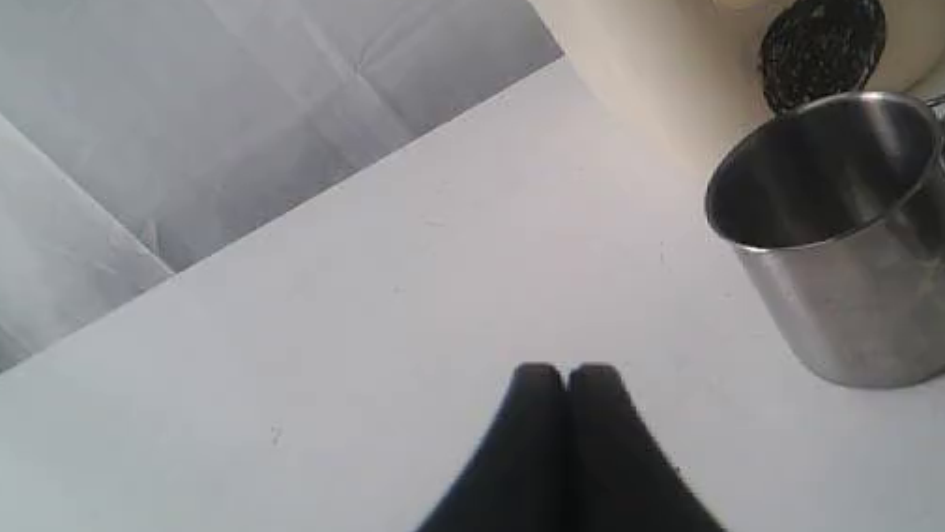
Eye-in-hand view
Q: How far would my fingertips travel in a straight line to get to the mug seen at (859, 240) in millimetres?
A: 189mm
